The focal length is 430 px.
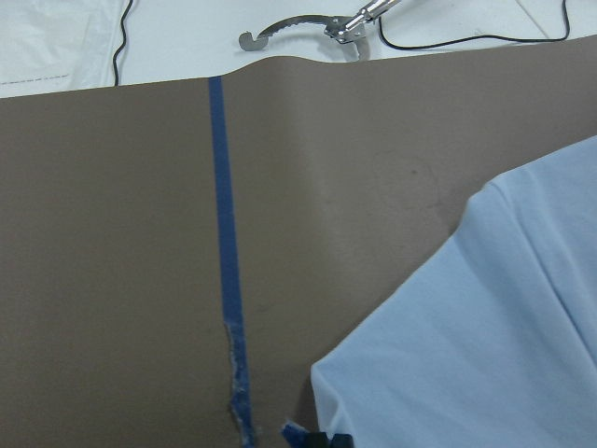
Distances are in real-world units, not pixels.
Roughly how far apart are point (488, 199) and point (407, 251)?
5.8 cm

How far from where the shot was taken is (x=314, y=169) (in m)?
0.278

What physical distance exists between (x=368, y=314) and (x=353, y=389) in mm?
39

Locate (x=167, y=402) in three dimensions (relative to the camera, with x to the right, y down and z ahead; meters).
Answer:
(-0.061, 0.081, 0.200)

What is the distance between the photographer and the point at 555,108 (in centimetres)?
31.2

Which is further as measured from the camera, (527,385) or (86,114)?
(86,114)

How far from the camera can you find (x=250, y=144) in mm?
290

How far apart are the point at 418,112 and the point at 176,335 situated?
8.64 inches

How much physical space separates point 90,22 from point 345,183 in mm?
469

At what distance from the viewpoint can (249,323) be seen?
221 millimetres

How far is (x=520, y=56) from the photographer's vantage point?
0.345 m

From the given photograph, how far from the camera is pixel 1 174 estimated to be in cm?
27.6

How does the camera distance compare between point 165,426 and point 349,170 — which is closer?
point 165,426

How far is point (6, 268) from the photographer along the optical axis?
239 millimetres

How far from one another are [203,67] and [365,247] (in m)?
0.360

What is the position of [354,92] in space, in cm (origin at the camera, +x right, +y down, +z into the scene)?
(4.1, -9.8, 32.0)

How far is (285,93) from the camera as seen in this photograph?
1.032 feet

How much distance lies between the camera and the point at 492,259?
0.240 metres

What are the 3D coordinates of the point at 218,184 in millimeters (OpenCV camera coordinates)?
(-50, -26, 271)

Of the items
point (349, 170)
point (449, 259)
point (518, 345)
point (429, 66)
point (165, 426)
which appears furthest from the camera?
point (429, 66)

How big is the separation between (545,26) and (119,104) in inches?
20.91

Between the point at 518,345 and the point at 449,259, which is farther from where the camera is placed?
the point at 449,259

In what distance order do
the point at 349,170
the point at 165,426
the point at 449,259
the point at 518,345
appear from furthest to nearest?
1. the point at 349,170
2. the point at 449,259
3. the point at 518,345
4. the point at 165,426
